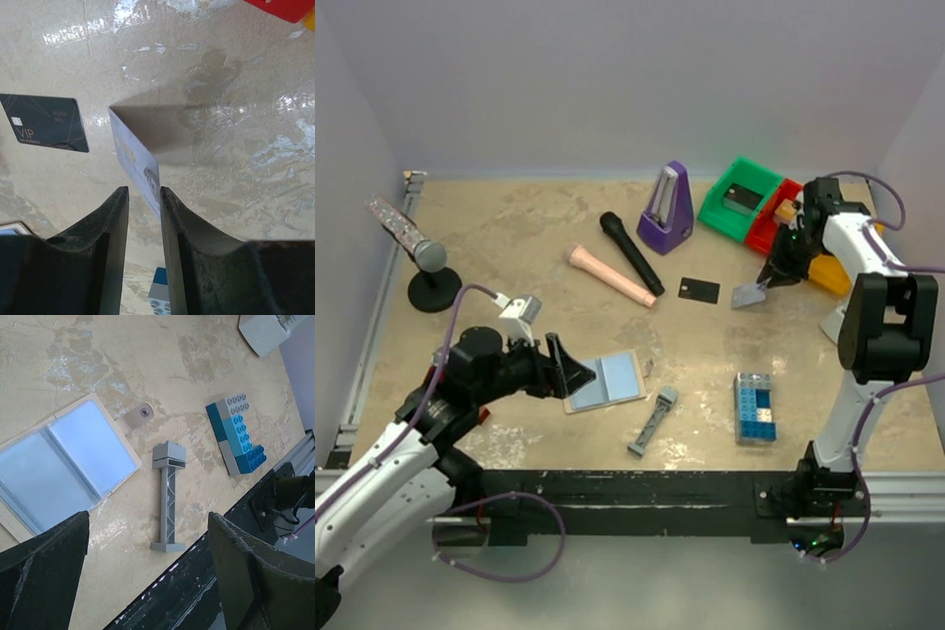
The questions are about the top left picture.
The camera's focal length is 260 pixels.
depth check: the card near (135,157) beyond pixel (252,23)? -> yep
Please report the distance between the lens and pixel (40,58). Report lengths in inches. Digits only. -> 7.6
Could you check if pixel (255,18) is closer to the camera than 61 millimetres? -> nope
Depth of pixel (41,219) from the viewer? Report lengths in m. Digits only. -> 0.338
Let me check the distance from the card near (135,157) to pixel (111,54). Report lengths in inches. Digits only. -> 2.9
